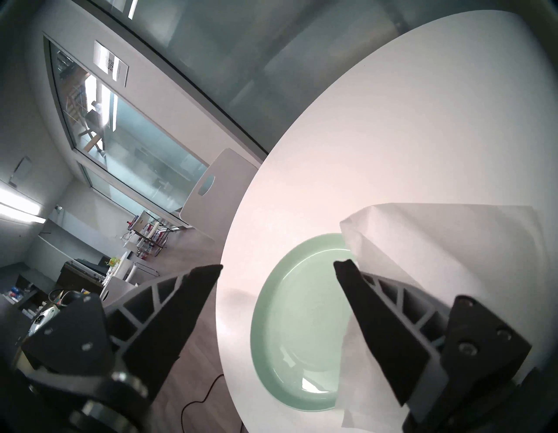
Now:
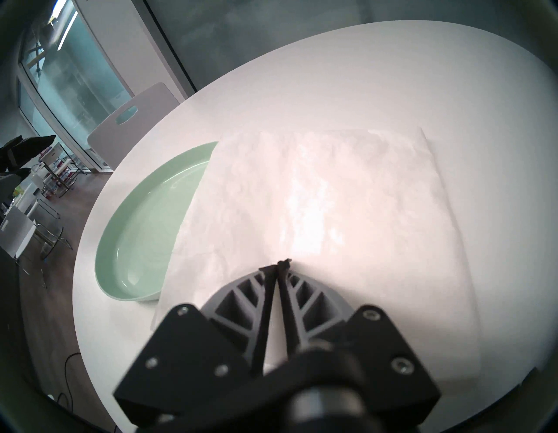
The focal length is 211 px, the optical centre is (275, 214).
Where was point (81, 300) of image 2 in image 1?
[244, 399]
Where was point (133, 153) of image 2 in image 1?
[234, 233]
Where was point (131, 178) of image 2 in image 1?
[246, 265]
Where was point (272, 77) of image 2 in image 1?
[342, 130]
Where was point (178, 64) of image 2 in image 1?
[235, 125]
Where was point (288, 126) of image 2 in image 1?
[393, 200]
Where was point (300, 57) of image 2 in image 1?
[360, 96]
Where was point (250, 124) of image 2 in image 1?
[348, 198]
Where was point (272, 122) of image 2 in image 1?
[372, 195]
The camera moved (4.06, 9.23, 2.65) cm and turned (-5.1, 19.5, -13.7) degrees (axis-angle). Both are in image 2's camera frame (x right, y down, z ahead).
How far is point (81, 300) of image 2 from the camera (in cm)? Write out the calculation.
Same point in image 1: (244, 399)
Lens distortion: too large to triangulate
Depth by eye ≈ 18.6 cm
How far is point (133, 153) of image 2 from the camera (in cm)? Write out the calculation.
Same point in image 1: (234, 233)
Lens distortion: too large to triangulate
Depth by eye ≈ 44.1 cm
